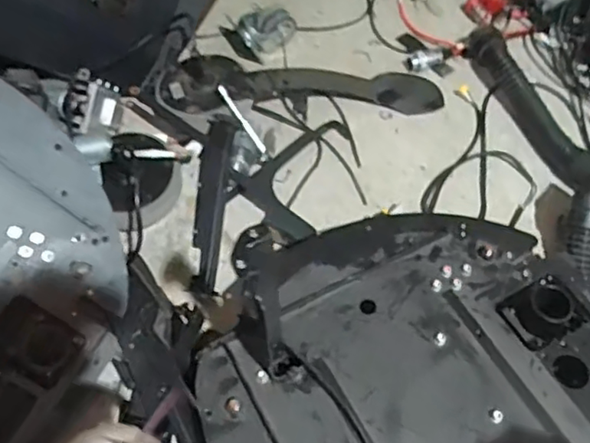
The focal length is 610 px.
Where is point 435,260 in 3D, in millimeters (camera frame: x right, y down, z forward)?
(175, 48, 764)

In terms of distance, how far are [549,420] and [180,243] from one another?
1.722 feet

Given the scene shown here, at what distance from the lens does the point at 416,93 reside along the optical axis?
1037 millimetres

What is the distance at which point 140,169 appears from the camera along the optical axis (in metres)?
0.81

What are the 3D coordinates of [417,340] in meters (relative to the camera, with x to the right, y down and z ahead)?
(0.141, 0.137, 0.707)

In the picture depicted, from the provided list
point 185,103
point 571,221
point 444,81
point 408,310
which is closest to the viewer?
point 408,310

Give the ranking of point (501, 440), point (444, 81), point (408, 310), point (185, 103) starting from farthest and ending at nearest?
point (444, 81) > point (185, 103) > point (408, 310) > point (501, 440)

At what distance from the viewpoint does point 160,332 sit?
0.77m

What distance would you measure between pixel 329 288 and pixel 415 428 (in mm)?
184

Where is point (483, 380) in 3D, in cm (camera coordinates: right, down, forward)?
(20.7, 17.5, 67.5)

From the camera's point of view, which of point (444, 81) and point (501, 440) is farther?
point (444, 81)

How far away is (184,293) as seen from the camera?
829 mm

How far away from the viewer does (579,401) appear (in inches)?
26.21

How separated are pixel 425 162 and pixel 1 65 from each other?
661 millimetres

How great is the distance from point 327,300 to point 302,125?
0.38 m

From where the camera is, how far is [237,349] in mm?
689

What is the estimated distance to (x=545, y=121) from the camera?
0.97 meters

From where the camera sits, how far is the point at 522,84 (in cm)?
100.0

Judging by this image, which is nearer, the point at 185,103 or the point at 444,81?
the point at 185,103

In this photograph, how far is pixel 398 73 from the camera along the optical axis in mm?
1057

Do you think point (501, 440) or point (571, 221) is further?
point (571, 221)

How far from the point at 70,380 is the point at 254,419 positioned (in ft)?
0.76

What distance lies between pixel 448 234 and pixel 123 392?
0.46 m
